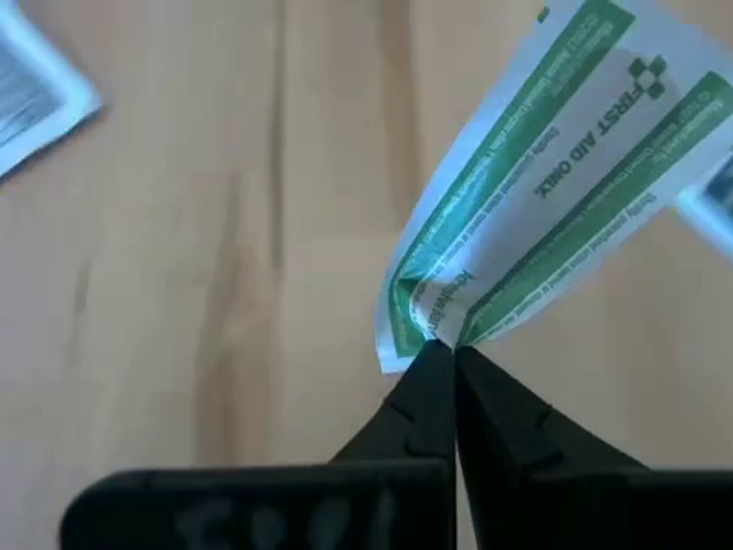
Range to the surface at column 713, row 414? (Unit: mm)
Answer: ~132mm
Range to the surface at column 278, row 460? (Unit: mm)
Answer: ~132mm
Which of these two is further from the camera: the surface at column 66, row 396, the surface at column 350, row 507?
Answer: The surface at column 66, row 396
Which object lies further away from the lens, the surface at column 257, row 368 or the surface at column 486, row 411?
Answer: The surface at column 257, row 368
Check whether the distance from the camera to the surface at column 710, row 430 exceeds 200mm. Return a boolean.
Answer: False
